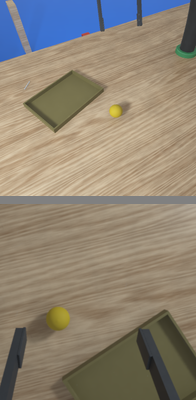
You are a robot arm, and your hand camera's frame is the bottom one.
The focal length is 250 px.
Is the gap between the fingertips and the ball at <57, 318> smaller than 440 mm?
Yes
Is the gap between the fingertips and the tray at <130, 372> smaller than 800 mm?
Yes
